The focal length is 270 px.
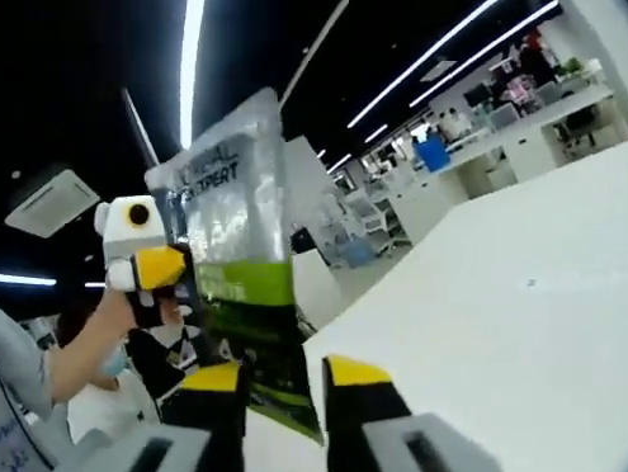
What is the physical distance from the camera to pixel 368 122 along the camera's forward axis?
5.181m

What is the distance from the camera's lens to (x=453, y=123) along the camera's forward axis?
3.925 metres

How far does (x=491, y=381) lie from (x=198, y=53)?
228.9cm

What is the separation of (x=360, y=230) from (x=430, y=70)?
11.963 ft

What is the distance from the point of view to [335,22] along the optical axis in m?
2.270

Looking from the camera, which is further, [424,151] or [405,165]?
[405,165]

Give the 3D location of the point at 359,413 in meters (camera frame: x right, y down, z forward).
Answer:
(0.015, 0.051, 0.065)

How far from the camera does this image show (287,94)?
131.63 inches

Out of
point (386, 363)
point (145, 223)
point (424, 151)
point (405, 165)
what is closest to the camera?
point (145, 223)

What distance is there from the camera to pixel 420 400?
0.264 meters

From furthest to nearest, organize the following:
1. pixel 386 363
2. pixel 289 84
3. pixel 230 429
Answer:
pixel 289 84
pixel 386 363
pixel 230 429

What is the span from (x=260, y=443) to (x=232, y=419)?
1.228 feet

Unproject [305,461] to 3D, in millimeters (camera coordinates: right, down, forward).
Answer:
(-2, 285, 249)

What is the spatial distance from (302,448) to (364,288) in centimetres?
255.4

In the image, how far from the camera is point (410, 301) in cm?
52.8

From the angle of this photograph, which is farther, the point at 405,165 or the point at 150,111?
the point at 405,165

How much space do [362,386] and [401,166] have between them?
3055mm

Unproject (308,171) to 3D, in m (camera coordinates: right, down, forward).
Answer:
(-0.080, -1.156, 4.720)

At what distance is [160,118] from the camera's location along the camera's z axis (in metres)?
2.221

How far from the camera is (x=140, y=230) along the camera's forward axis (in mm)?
223

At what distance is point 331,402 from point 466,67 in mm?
5545

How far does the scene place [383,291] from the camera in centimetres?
66.3

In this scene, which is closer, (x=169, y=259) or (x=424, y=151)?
(x=169, y=259)
